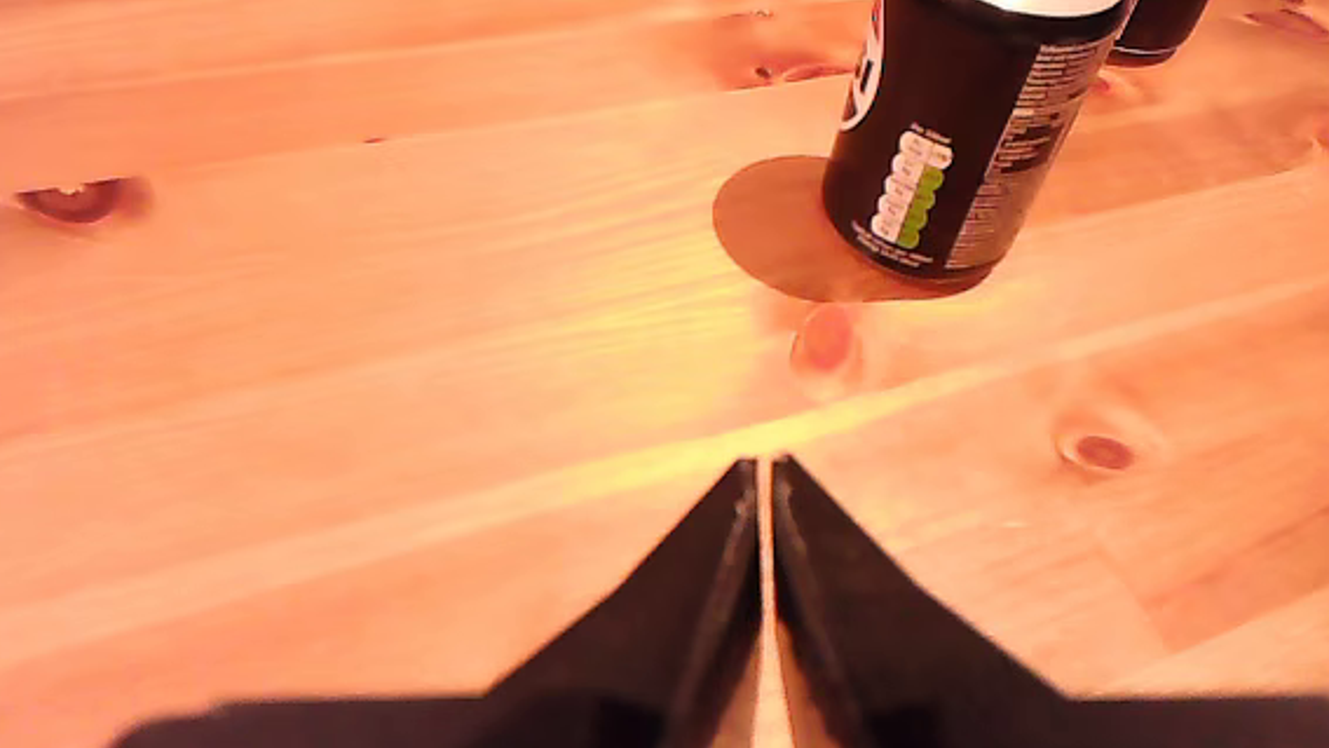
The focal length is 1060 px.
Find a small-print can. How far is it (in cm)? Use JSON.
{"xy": [997, 22], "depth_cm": 26.4}
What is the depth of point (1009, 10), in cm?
26.2
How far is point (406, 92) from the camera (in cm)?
36.4
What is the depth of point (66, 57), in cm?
35.0
